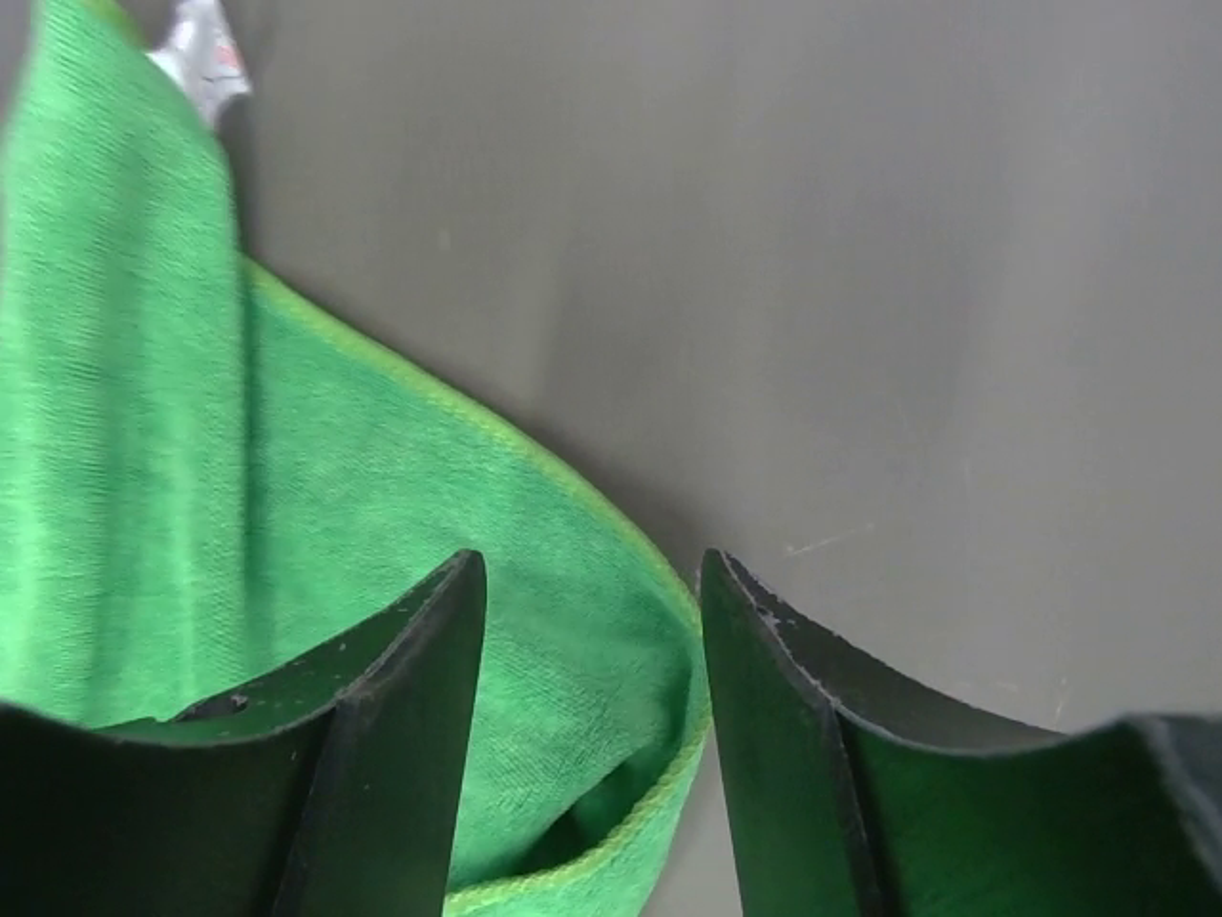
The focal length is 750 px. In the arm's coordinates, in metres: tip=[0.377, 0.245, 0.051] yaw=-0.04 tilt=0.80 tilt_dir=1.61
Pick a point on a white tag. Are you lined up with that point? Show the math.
White tag: at (201, 58)
Where the gripper would land if lowered straight down: (602, 540)
Gap right in the image: about -0.096 m
Gap up in the image: about 0.112 m
Image right, in the arm's axes = (cos(yaw), sin(yaw)) = (cos(-0.04), sin(-0.04)) = (0.999, -0.040)
Image up, in the arm's axes = (-sin(yaw), cos(yaw)) = (0.040, 0.999)
Move = gap right * image right + gap up * image up = -0.096 * (0.999, -0.040) + 0.112 * (0.040, 0.999) = (-0.091, 0.116) m
Target = tip + move = (0.377, 0.245) + (-0.091, 0.116) = (0.286, 0.361) m
Distance to move = sqrt((-0.091)^2 + 0.116^2) = 0.147 m
Lined up (within 0.02 m)? 0.147 >= 0.02, so no
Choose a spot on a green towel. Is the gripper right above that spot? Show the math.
Green towel: at (231, 476)
Where the gripper would land if lowered straight down: (602, 540)
Gap right in the image: about -0.091 m
Gap up in the image: about 0.013 m
Image right, in the arm's axes = (cos(yaw), sin(yaw)) = (cos(-0.04), sin(-0.04)) = (0.999, -0.040)
Image up, in the arm's axes = (-sin(yaw), cos(yaw)) = (0.040, 0.999)
Move = gap right * image right + gap up * image up = -0.091 * (0.999, -0.040) + 0.013 * (0.040, 0.999) = (-0.090, 0.017) m
Target = tip + move = (0.377, 0.245) + (-0.090, 0.017) = (0.287, 0.262) m
Distance to move = sqrt((-0.090)^2 + 0.017^2) = 0.092 m
Lined up (within 0.02 m)? 0.092 >= 0.02, so no
